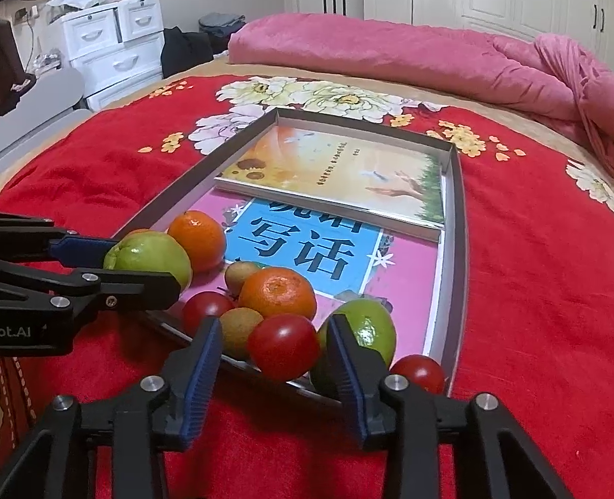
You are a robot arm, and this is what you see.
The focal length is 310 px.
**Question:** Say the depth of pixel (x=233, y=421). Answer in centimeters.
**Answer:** 14.1 cm, roughly.

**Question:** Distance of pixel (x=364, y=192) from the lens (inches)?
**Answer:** 10.3 in or so.

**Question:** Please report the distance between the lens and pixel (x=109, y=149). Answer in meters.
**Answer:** Maybe 0.334 m.

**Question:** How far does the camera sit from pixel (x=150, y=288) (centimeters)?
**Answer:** Depth: 12.8 cm.

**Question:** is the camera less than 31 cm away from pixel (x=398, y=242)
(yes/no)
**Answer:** Yes

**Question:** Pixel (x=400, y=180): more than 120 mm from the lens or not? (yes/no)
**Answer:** Yes

